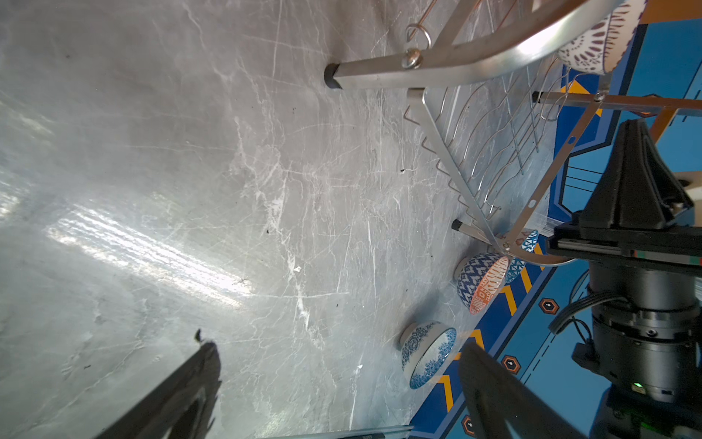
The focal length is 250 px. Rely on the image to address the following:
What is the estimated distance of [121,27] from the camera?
115 millimetres

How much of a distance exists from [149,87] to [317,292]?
215 millimetres

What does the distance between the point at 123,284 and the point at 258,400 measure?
0.203 meters

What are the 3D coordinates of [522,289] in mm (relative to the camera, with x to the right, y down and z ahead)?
(537, 204, 809)

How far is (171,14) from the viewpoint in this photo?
0.124 m

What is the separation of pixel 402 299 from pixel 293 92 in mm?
330

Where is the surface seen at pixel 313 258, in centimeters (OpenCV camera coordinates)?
(-3.9, 3.7, 25.1)

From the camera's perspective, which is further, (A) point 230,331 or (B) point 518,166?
(B) point 518,166

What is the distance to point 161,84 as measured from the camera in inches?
5.18

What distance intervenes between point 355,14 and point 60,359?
295 millimetres

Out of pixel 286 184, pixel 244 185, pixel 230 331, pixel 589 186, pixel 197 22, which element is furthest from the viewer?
pixel 589 186

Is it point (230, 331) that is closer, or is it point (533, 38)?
point (533, 38)

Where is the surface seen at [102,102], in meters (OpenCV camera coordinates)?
(-0.126, -0.056, 0.120)

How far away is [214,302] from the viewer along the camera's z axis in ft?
0.662

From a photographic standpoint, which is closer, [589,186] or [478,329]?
[589,186]

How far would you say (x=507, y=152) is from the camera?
17.00 inches

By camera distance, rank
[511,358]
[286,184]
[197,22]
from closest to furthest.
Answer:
1. [197,22]
2. [286,184]
3. [511,358]

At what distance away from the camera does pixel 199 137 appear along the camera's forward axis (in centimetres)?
15.2

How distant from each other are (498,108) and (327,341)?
1.249 feet

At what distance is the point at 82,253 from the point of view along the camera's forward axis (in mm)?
138

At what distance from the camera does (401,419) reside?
665 mm

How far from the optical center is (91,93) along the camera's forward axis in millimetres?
117

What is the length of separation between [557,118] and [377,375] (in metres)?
0.586
